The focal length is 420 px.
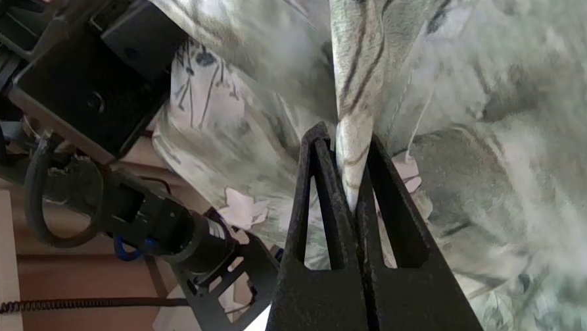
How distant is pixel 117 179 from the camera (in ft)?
1.65

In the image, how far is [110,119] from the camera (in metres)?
0.20

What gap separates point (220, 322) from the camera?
2.066 feet

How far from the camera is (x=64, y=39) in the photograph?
0.18 metres

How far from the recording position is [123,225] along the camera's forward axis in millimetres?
516

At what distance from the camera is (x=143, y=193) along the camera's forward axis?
1.726 ft

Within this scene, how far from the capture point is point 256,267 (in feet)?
2.09

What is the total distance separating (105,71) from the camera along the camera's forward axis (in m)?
0.19
